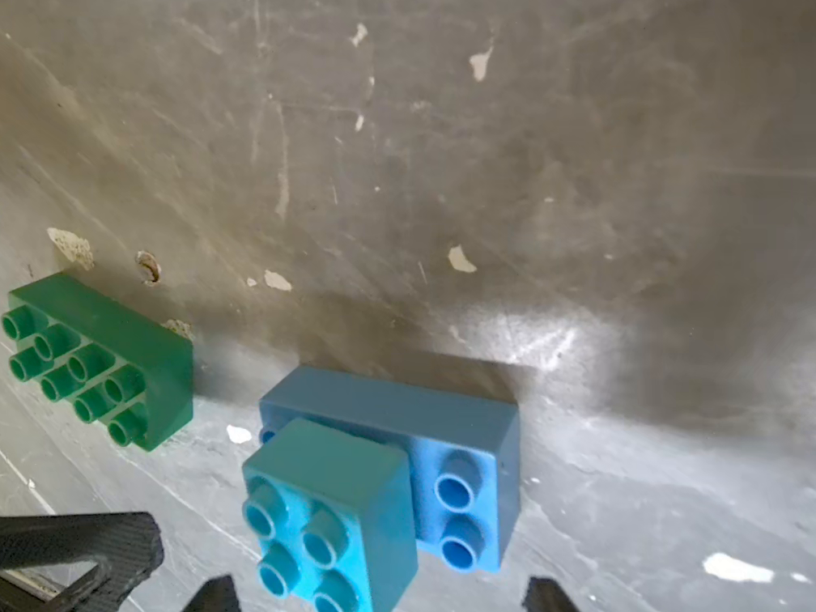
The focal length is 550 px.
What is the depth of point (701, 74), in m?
0.094
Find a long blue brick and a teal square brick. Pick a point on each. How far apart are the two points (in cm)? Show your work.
Long blue brick: pixel (457, 434), depth ≈ 12.2 cm
Teal square brick: pixel (328, 485), depth ≈ 11.2 cm
Offset in the image plane ≈ 2.9 cm
Depth offset = 12.2 − 11.2 = 1.0 cm
Total distance = √(offset in the image plane² + depth offset²) = √(2.9² + 1.0²) = 3.1 cm
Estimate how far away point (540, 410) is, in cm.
13.0
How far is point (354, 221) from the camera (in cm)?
13.5
